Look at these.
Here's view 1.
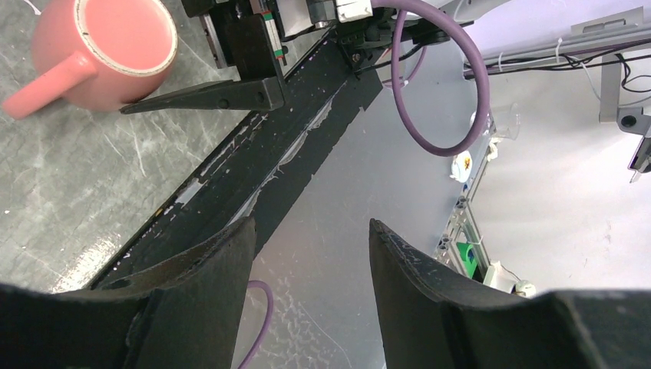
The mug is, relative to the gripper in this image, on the left.
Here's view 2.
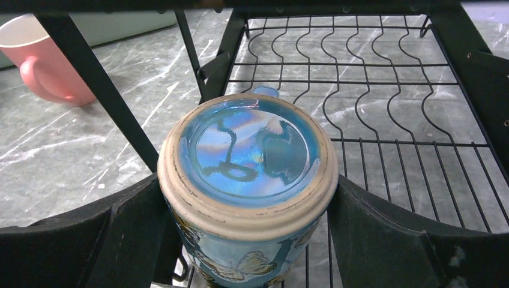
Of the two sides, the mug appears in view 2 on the left.
